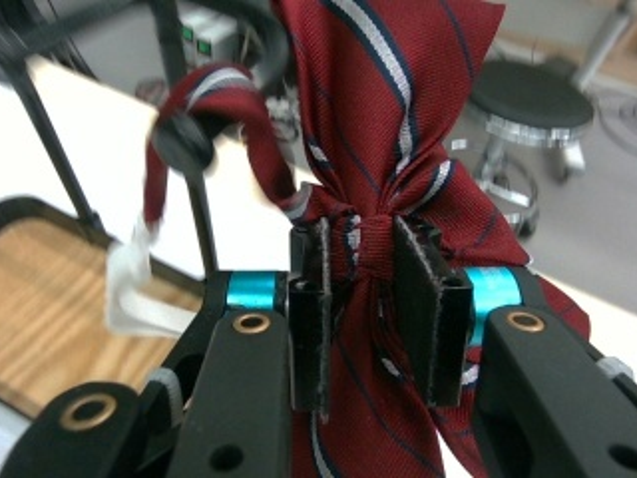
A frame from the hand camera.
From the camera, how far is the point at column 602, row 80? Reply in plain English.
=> The point at column 602, row 80 has a depth from the camera of 201.4 cm.
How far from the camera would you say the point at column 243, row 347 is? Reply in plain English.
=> The point at column 243, row 347 lies at roughly 6.1 cm from the camera.
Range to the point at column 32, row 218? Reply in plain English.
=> The depth of the point at column 32, row 218 is 27.5 cm.
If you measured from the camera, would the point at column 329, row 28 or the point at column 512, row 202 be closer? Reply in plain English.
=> Looking at the point at column 329, row 28 and the point at column 512, row 202, the camera sits closer to the point at column 329, row 28.
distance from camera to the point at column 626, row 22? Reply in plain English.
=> The z-distance from the camera to the point at column 626, row 22 is 136.5 cm.
